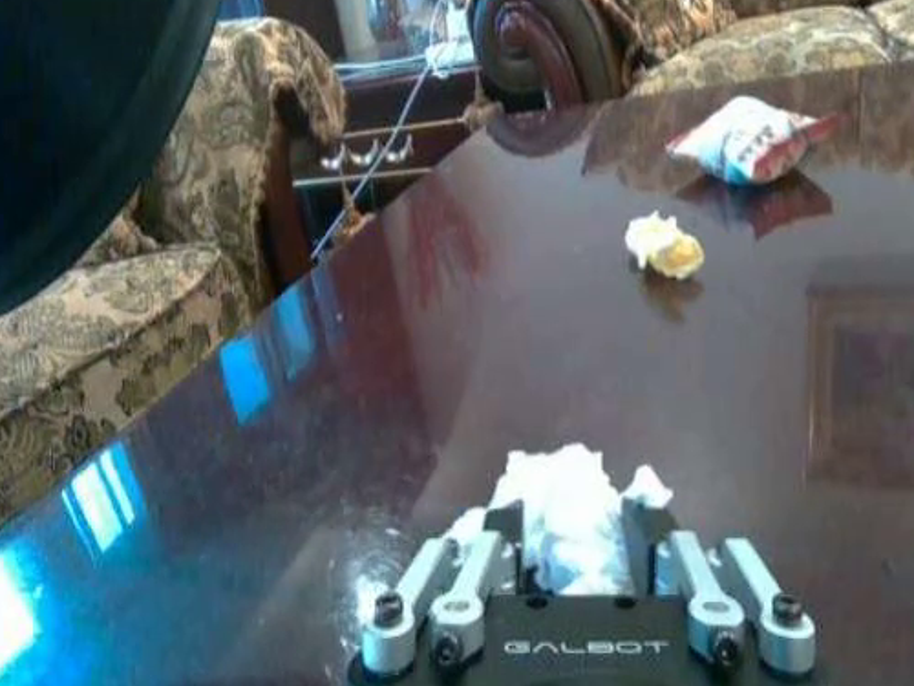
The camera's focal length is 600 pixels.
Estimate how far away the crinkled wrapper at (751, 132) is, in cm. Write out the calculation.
True size ≈ 6.6 cm
Edge pixels: (737, 184), (760, 102)
Size in pixels = √((760 - 737)² + (184 - 102)²) = 85 px
Distance = focal length × true size / size in pixels = 600 × 6.6 / 85 = 46.6 cm
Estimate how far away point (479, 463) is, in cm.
25.6
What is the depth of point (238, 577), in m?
0.231
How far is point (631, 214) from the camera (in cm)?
46.6
